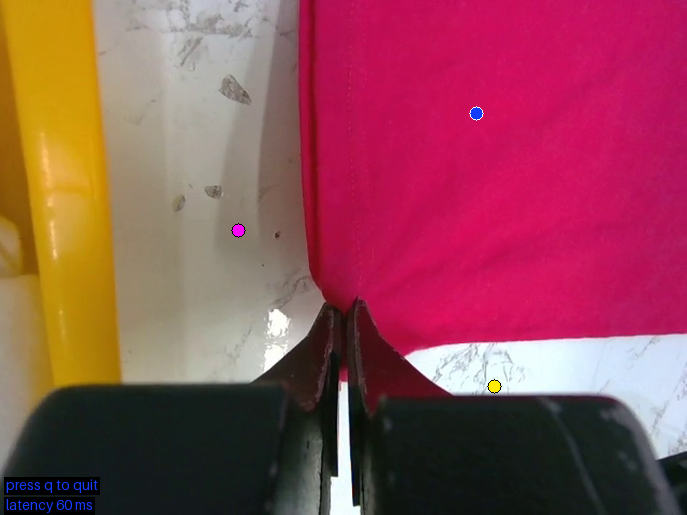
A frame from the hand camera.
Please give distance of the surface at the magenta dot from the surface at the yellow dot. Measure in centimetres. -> roughly 16.4cm
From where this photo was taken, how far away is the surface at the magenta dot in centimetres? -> Estimated at 14.9cm.
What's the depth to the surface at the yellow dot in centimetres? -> 23.0cm or so.
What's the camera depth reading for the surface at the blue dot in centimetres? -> 17.6cm or so.
